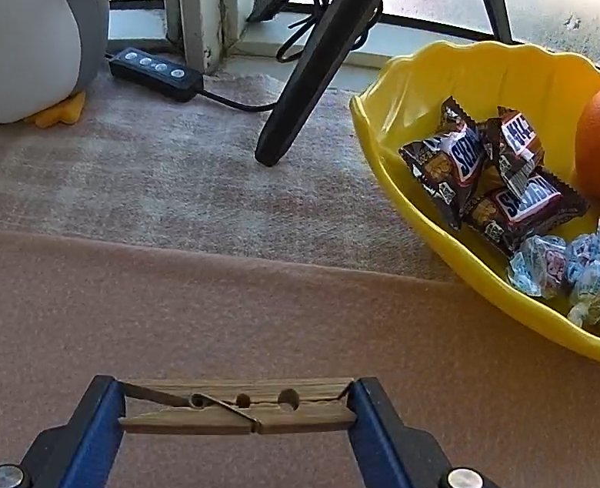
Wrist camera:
straight-line distance the spot at pixel (593, 109) to the spot at pixel (51, 125) (centimeters): 32.4
straight-line distance the spot at pixel (442, 331) to the spot at pixel (97, 399) (centimeters): 14.2
straight-line distance the spot at pixel (312, 295) to the spot at pixel (430, 472) (centimeters): 11.9
measured depth of the spot at pixel (116, 195) (centimeters): 22.5
the spot at pixel (442, 331) vs the spot at pixel (51, 125) farther: spot at pixel (51, 125)
